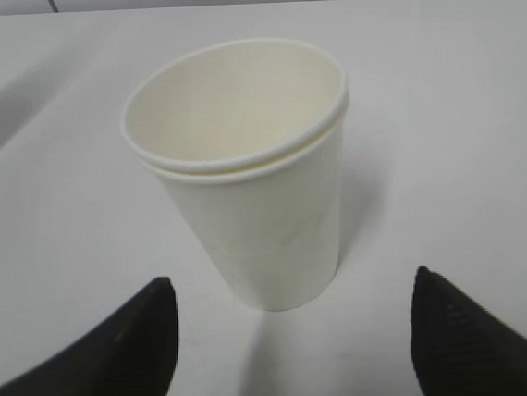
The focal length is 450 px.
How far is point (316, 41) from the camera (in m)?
0.363
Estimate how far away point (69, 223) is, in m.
0.249
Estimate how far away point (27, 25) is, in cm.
49.5
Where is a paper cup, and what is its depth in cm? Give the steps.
Pixel: (235, 125)
Opposite edges: (198, 52), (337, 250)
Apparent span = sqrt((337 - 198)^2 + (250 - 52)^2) = 242 px
Physical span: about 9.4 cm
Distance = focal length * physical span / apparent span = 450 * 9.4 / 242 = 17.5 cm
